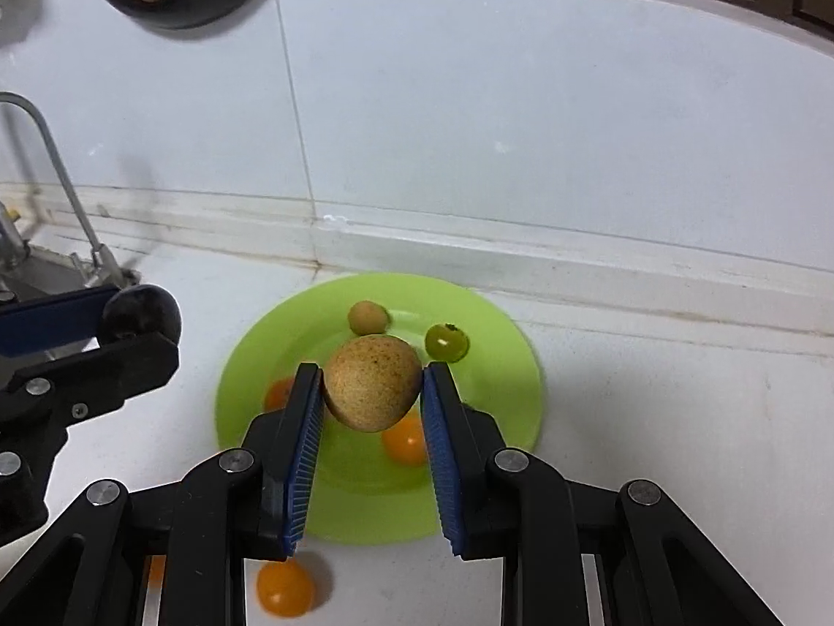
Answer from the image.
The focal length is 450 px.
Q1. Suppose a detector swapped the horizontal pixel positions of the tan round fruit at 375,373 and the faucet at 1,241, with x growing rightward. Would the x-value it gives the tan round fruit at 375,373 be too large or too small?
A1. Too small.

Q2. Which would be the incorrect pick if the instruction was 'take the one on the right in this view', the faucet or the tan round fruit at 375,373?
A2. The faucet.

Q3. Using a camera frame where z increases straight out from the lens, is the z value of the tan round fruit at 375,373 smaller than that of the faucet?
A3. Yes.

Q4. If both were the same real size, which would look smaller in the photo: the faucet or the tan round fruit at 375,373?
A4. The faucet.

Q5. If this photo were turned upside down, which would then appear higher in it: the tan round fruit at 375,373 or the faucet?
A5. The tan round fruit.

